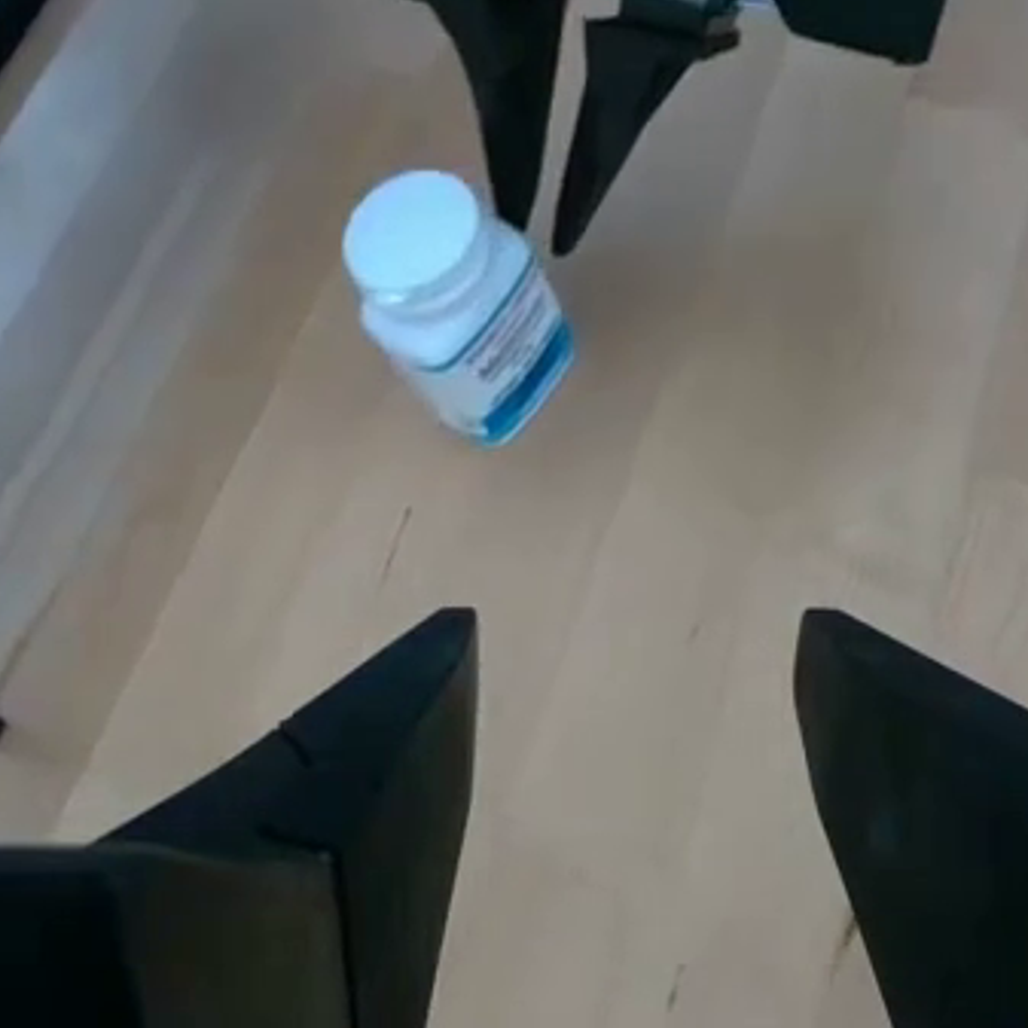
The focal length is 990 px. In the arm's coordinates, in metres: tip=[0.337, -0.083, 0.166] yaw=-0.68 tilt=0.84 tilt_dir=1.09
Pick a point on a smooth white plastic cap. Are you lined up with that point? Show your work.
Smooth white plastic cap: pixel (419, 215)
Where the gripper would land if lowered vertically: (731, 860)
Error right in the image ≈ -0.065 m
Error up in the image ≈ 0.156 m
Image right, in the arm's axes = (cos(yaw), sin(yaw)) = (cos(-0.68), sin(-0.68)) = (0.778, -0.629)
Image up, in the arm's axes = (-sin(yaw), cos(yaw)) = (0.629, 0.778)
Move = error right * image right + error up * image up = -0.065 * (0.778, -0.629) + 0.156 * (0.629, 0.778) = (0.048, 0.162) m
Goal = tip + move = (0.337, -0.083) + (0.048, 0.162) = (0.385, 0.079) m
Length of the move = sqrt(0.048^2 + 0.162^2) = 0.169 m
Lined up (within 0.02 m)? 0.169 >= 0.02, so no
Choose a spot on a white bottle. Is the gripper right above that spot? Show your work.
White bottle: pixel (459, 303)
Where the gripper would land if lowered vertically: (731, 860)
Error right in the image ≈ -0.056 m
Error up in the image ≈ 0.135 m
Image right, in the arm's axes = (cos(yaw), sin(yaw)) = (cos(-0.68), sin(-0.68)) = (0.778, -0.629)
Image up, in the arm's axes = (-sin(yaw), cos(yaw)) = (0.629, 0.778)
Move = error right * image right + error up * image up = -0.056 * (0.778, -0.629) + 0.135 * (0.629, 0.778) = (0.041, 0.140) m
Goal = tip + move = (0.337, -0.083) + (0.041, 0.140) = (0.378, 0.057) m
Length of the move = sqrt(0.041^2 + 0.140^2) = 0.146 m
Lined up (within 0.02 m)? 0.146 >= 0.02, so no
